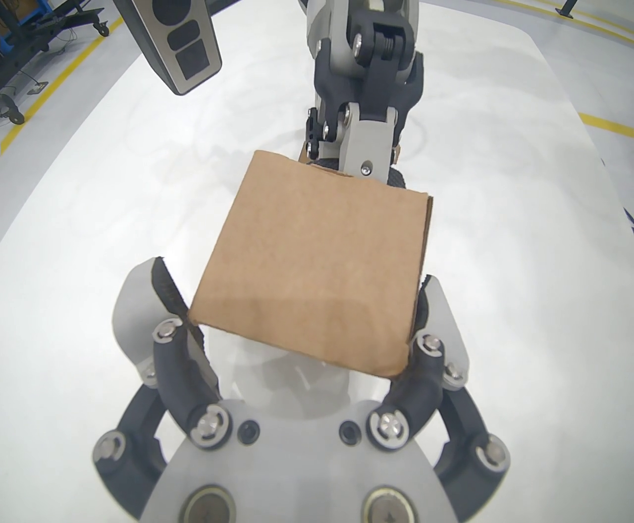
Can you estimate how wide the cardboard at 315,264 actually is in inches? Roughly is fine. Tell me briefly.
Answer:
The cardboard at 315,264 measures 3 inches across.
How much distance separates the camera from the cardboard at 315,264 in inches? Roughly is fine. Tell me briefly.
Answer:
The cardboard at 315,264 has a depth from the camera of 4 inches.
